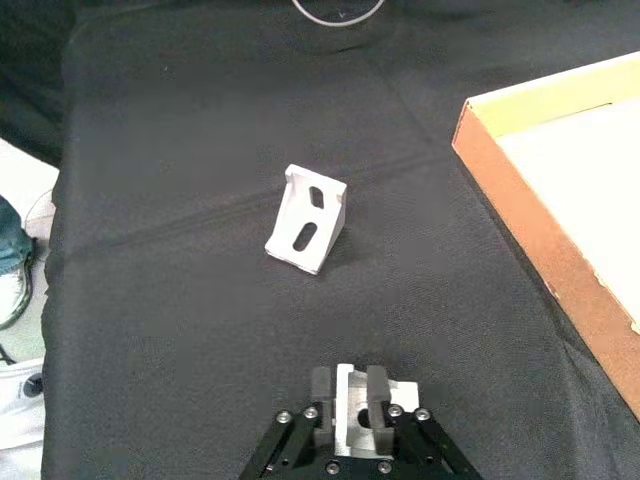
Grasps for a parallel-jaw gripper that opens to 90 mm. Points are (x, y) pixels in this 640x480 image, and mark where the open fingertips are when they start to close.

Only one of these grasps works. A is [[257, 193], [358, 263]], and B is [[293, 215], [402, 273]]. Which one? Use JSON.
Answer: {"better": "A", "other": "finger_hits_object"}

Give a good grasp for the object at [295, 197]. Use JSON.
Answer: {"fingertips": [[272, 209], [352, 235]]}

